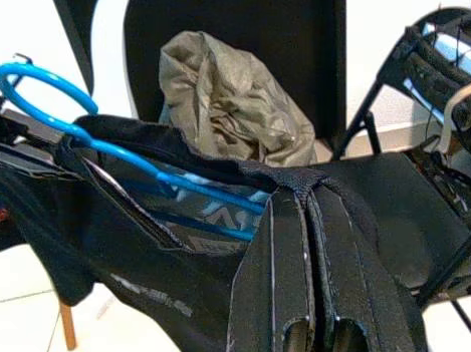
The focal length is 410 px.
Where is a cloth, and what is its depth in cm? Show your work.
Position in the image: (232, 111)
Edge pixels: (160, 87), (298, 108)
Apparent size = √((298 − 160)² + (108 − 87)²) = 140 px
Real size ≈ 38.4 cm
Distance = focal length × real size ÷ apparent size = 410 × 38.4 ÷ 140 = 112.5 cm
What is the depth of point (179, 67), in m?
1.11
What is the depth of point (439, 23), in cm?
69.0
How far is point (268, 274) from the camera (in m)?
0.07
